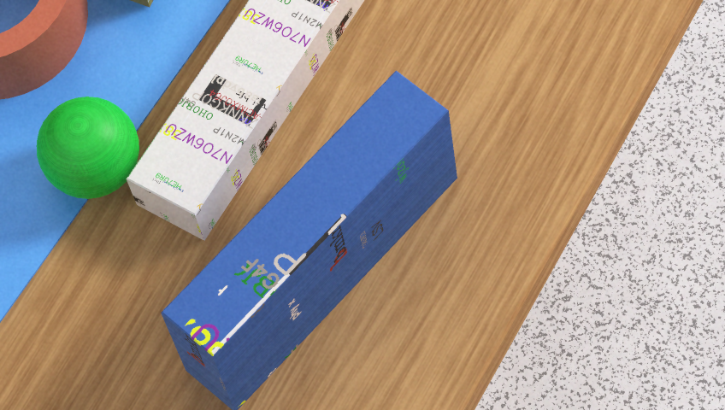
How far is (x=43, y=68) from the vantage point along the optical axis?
144.6 cm

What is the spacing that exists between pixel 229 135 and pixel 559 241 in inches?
7.51

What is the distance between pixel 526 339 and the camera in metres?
2.02

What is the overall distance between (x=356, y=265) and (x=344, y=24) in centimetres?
15.8

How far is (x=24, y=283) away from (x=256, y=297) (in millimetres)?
172

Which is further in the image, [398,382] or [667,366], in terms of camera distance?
[667,366]

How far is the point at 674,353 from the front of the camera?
2005 mm

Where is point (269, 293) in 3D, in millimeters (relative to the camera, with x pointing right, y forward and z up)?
(-48, 1302, -45)

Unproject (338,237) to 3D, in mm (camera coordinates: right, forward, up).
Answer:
(-13, 1325, -17)

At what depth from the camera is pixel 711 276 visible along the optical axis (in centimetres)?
202.9

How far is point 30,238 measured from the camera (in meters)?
1.42

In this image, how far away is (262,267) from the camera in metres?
1.31

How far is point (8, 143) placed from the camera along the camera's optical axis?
144.7 cm

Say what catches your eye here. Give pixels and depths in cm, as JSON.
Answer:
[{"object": "box", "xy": [313, 241], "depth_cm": 131.2}]

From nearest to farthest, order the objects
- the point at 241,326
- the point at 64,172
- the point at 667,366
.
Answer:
the point at 241,326 → the point at 64,172 → the point at 667,366

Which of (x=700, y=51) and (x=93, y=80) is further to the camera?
(x=700, y=51)

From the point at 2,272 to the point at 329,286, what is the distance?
0.623 ft

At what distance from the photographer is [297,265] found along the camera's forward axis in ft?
4.29
